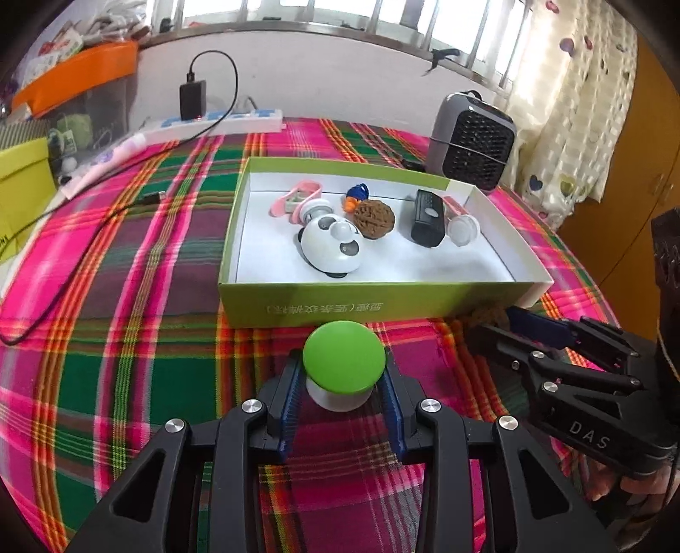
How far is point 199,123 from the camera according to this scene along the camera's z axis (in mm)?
297

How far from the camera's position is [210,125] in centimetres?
30.5

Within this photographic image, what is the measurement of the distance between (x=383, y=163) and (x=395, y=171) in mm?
115

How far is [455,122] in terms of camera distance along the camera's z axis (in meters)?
0.24

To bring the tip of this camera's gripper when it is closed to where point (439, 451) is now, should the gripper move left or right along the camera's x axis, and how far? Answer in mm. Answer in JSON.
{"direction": "right", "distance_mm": 27}

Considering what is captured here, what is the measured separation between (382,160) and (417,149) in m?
0.15

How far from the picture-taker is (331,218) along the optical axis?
0.564 feet

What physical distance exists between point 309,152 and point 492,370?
0.31 metres

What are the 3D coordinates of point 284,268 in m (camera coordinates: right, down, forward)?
(-0.036, -0.013, 0.165)

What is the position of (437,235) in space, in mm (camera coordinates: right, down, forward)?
(78, -43, 196)

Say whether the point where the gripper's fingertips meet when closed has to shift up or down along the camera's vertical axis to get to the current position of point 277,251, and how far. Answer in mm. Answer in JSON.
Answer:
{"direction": "up", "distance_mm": 61}

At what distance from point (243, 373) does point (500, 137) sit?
0.37 meters

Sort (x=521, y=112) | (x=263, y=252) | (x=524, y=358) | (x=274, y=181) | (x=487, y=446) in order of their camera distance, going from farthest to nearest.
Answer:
(x=521, y=112), (x=274, y=181), (x=263, y=252), (x=524, y=358), (x=487, y=446)

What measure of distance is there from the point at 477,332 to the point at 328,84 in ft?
1.86

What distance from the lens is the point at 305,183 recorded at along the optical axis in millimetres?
208

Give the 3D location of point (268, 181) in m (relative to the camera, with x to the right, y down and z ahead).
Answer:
(-0.063, -0.095, 0.213)

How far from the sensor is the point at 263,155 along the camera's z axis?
27.8 centimetres

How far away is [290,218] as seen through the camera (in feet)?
0.66

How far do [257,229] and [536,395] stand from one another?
0.652 ft

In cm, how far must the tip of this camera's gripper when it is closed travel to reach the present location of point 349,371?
3.4

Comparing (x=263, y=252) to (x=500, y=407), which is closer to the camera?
(x=500, y=407)

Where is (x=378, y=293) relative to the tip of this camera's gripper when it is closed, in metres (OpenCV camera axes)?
(0.019, -0.033, -0.003)

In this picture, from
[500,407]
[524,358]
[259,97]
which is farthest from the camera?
[259,97]

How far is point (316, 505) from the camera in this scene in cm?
8.4

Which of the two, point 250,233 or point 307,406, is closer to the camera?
point 307,406

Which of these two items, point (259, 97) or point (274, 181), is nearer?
point (274, 181)

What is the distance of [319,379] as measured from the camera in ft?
0.31
